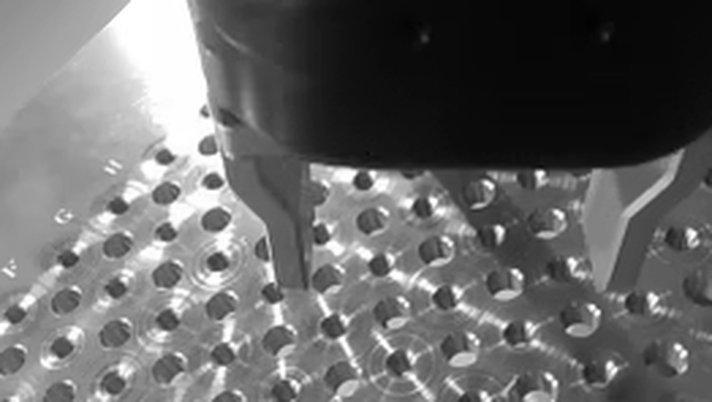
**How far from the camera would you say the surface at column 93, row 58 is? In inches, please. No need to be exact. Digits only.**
11

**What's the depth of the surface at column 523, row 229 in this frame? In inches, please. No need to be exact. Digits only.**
8

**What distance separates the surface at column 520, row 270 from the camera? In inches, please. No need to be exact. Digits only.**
8

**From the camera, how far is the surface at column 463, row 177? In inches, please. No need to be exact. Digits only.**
9

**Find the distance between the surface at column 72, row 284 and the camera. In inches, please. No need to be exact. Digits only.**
9

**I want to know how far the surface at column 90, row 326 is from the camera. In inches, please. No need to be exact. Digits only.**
9

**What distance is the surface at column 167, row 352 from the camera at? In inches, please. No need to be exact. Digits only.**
8

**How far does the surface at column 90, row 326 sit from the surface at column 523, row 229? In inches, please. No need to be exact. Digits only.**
4

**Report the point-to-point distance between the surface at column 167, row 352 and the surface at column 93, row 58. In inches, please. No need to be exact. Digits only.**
5

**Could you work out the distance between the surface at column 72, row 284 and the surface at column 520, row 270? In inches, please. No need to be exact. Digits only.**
5

